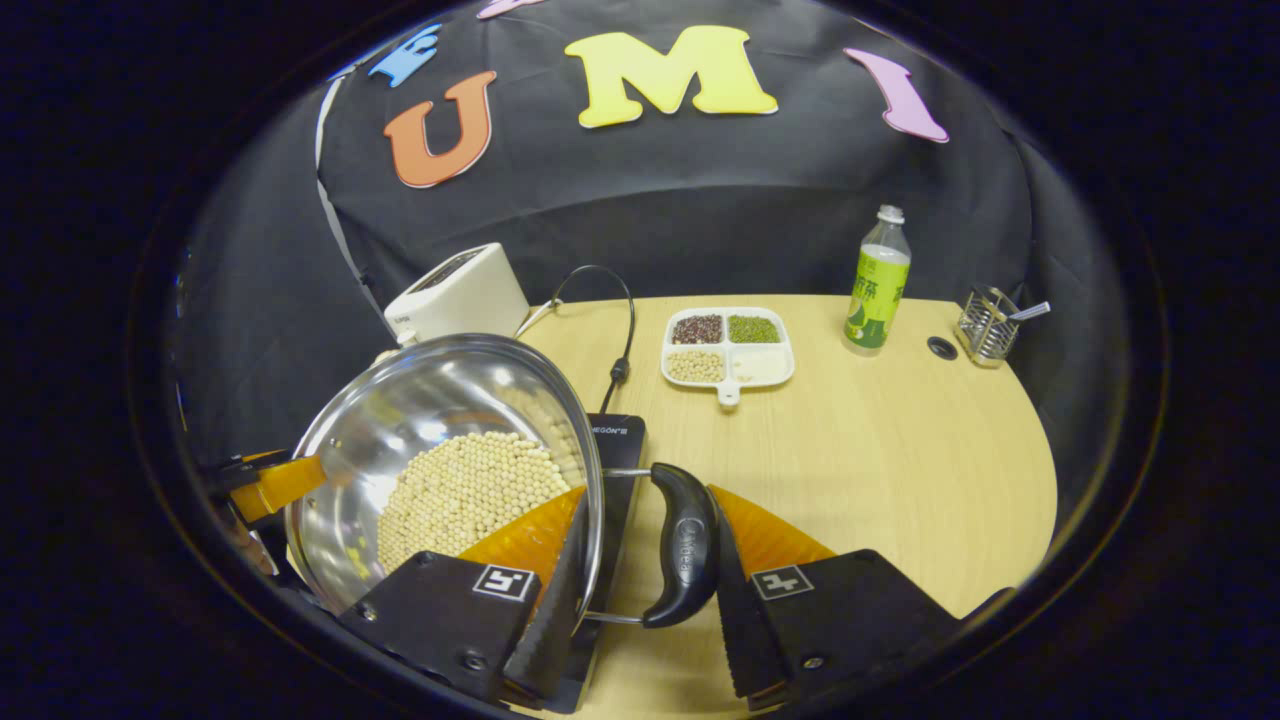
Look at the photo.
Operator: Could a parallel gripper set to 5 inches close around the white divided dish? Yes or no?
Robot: No
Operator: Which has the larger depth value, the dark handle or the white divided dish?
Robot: The white divided dish
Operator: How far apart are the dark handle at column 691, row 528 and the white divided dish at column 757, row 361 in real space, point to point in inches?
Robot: About 12.1 inches
